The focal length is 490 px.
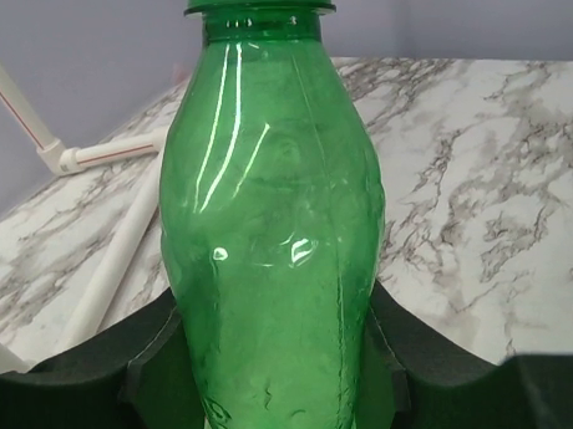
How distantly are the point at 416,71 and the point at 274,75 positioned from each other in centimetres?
57.0

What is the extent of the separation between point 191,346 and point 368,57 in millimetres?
669

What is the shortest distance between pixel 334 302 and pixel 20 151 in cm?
69.3

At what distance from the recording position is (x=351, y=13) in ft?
2.323

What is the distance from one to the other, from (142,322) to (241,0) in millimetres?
65

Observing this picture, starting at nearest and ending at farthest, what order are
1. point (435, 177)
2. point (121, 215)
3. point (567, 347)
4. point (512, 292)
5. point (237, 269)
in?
point (237, 269) < point (567, 347) < point (512, 292) < point (435, 177) < point (121, 215)

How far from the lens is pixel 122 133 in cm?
75.2

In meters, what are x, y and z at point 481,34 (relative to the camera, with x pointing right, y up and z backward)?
(0.251, 0.233, -0.616)

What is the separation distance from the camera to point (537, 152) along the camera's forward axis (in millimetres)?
433

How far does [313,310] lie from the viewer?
99 mm

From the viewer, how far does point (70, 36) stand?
0.691 meters

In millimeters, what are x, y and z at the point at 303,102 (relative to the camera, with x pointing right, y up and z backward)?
(3, 22, -97)

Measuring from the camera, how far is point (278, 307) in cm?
9.5

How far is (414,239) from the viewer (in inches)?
15.74

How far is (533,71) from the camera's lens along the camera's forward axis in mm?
536

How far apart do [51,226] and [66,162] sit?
11.5cm

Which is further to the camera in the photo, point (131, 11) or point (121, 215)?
point (131, 11)

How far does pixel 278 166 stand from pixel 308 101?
15mm

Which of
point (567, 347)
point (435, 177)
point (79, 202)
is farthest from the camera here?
point (79, 202)

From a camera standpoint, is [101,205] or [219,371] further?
[101,205]

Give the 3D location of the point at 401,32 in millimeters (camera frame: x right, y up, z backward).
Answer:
(163, 257, -680)

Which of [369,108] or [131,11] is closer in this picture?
[369,108]

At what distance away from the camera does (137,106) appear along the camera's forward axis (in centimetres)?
80.2
